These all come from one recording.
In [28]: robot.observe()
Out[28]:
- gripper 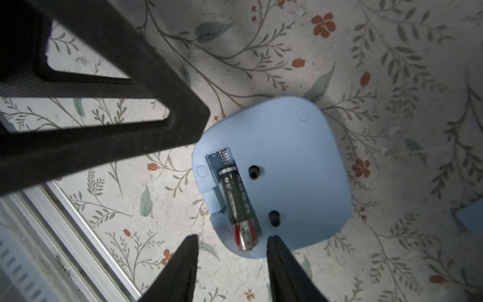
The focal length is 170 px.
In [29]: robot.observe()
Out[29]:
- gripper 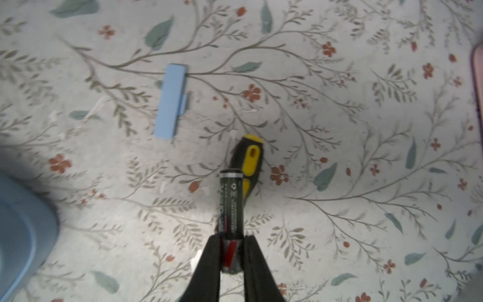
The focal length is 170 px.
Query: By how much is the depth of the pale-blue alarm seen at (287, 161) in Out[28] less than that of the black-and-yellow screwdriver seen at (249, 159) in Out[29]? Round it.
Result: 0.03 metres
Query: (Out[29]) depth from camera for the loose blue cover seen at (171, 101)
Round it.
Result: 0.14 metres
